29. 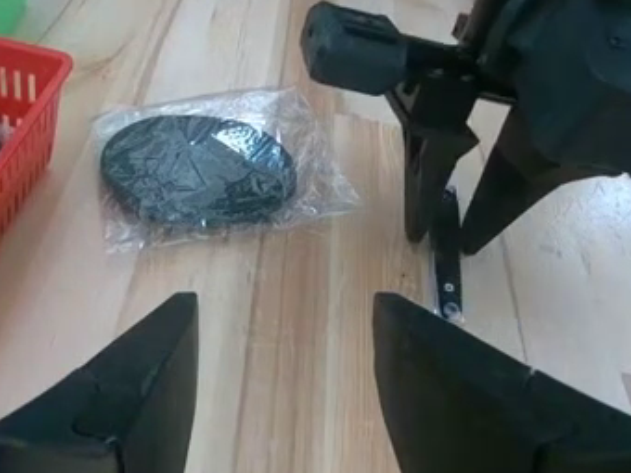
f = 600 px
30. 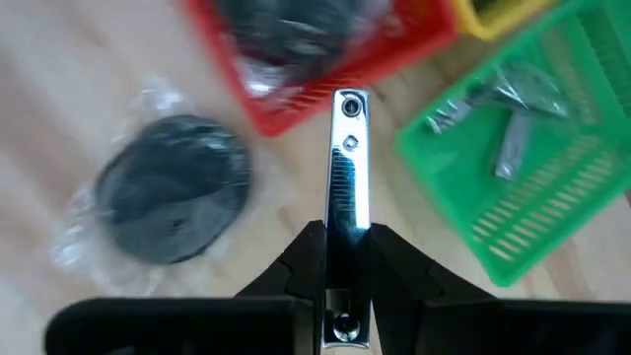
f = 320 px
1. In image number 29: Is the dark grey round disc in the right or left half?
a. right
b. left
b
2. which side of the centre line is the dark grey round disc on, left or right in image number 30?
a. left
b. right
a
